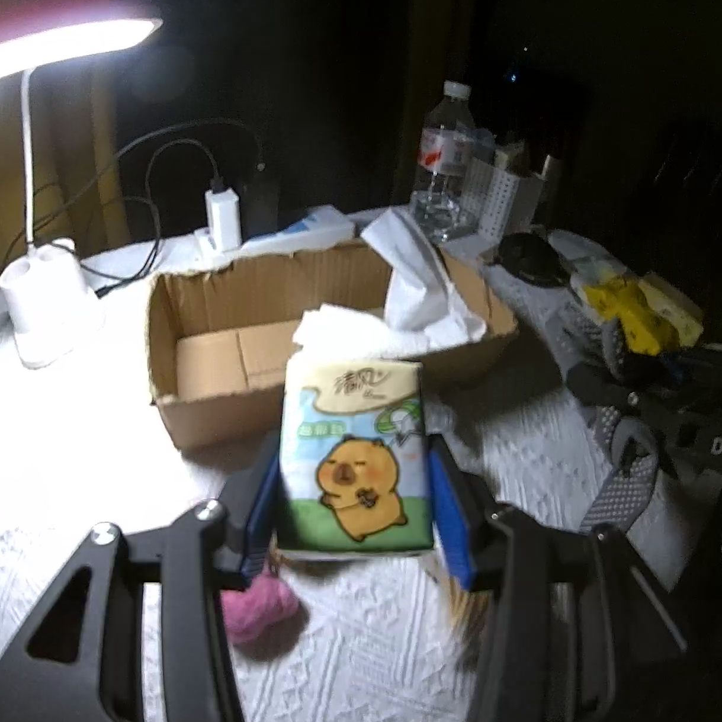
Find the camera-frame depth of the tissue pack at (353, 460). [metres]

Approximately 0.101 meters

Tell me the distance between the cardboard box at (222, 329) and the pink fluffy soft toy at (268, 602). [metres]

Approximately 0.226 meters

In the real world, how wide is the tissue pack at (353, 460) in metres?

Approximately 0.043 meters

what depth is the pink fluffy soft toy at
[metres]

Approximately 0.147 meters

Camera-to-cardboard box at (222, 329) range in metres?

Approximately 0.305 meters

